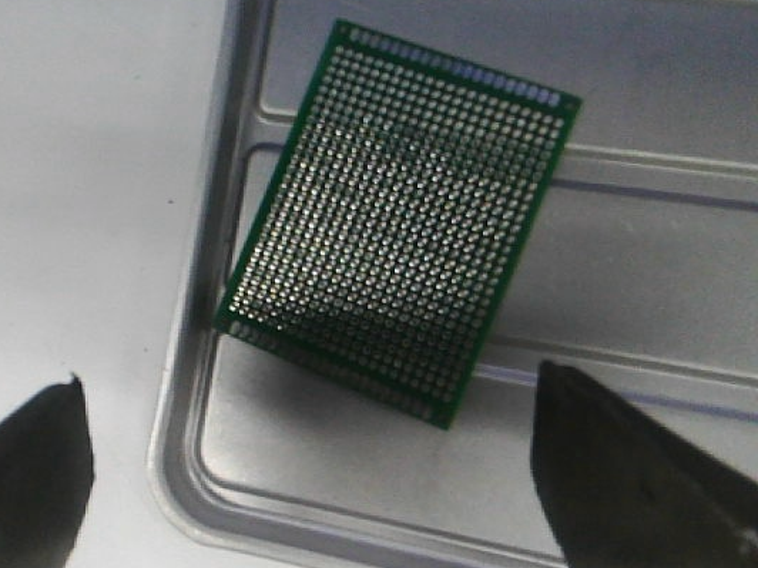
Q1. To get my fingers lined up with the silver tray located at (x=275, y=461), which way and how far do I move sideways in cm?
A1. It comes to 0.8 cm left.

Q2. Along the tool's pointing axis, how far past the tip is the silver tray located at (x=275, y=461) in cm?
A2. I'd say 3.8 cm.

Q3. In the wrist cam, what up/down offset separates the end effector's pointing axis from the silver tray located at (x=275, y=461) in cm?
A3. The silver tray located at (x=275, y=461) is 3.7 cm down.

